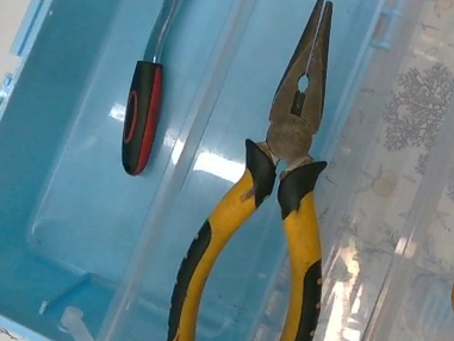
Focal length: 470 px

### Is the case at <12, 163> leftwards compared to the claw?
yes

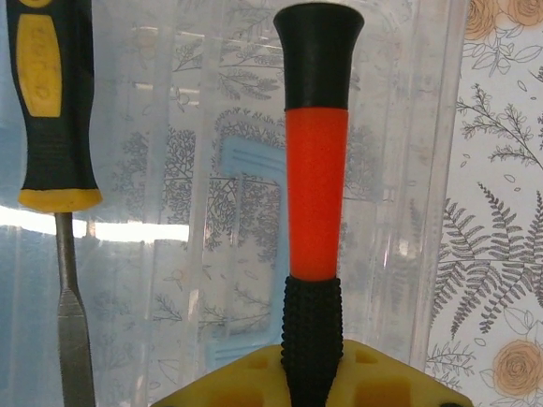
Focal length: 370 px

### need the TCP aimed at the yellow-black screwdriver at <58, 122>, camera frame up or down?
up

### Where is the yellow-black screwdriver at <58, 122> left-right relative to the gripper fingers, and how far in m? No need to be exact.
0.06 meters to the left

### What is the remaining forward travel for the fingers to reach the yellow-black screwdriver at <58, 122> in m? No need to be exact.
roughly 0.02 meters

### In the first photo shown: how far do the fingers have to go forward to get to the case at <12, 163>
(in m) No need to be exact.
roughly 0.14 meters

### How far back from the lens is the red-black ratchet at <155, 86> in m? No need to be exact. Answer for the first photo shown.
roughly 0.27 meters

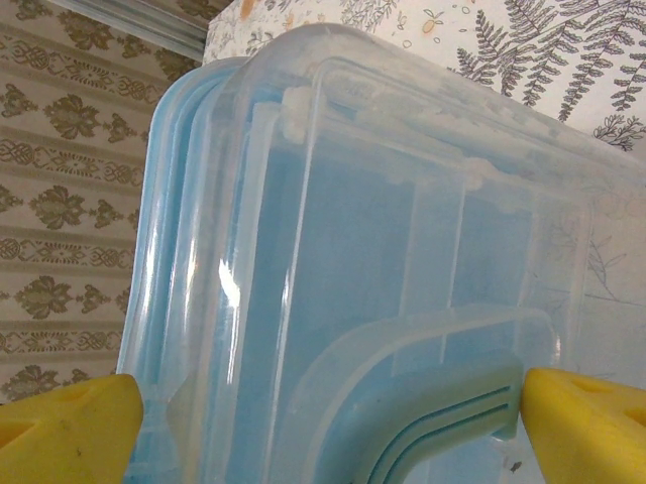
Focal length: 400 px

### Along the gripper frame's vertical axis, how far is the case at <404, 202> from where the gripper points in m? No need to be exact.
0.04 meters up

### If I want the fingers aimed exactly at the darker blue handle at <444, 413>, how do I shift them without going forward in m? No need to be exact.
0.03 meters to the right, 0.00 meters down

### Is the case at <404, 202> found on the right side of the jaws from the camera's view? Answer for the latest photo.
yes

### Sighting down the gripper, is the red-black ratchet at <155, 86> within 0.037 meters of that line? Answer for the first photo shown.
no

